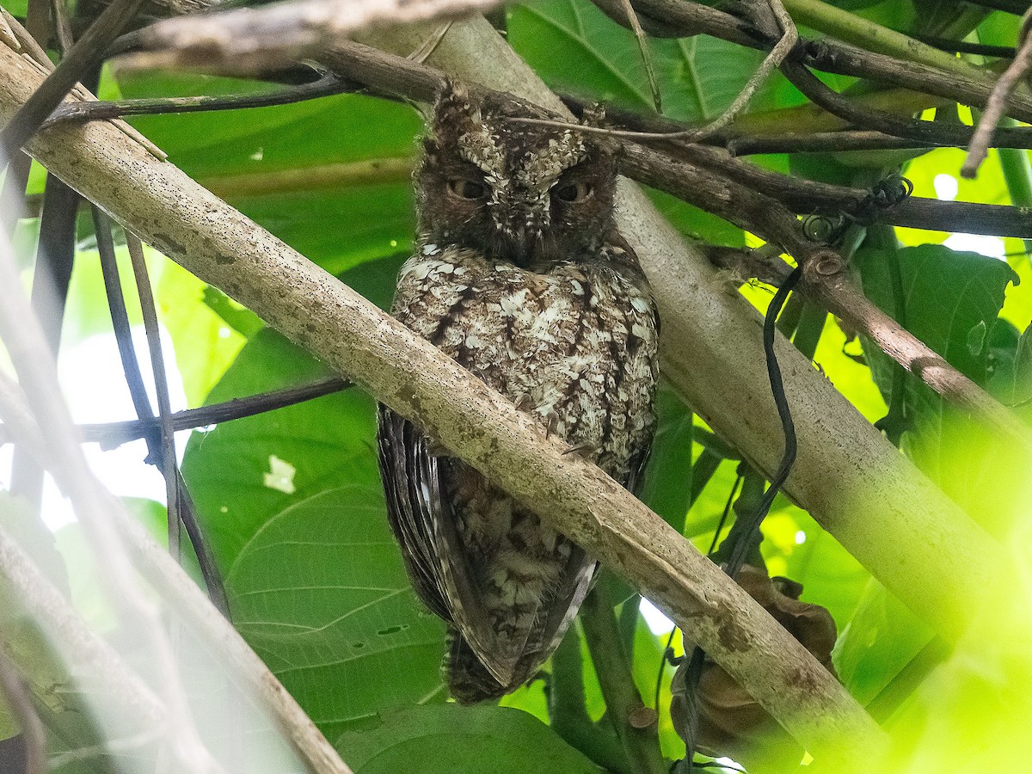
the owl located at (526, 345) real-world length ... 19 cm
measured depth of the owl located at (526, 345) ... 52 cm
the owl located at (526, 345) est. width ... 9 cm
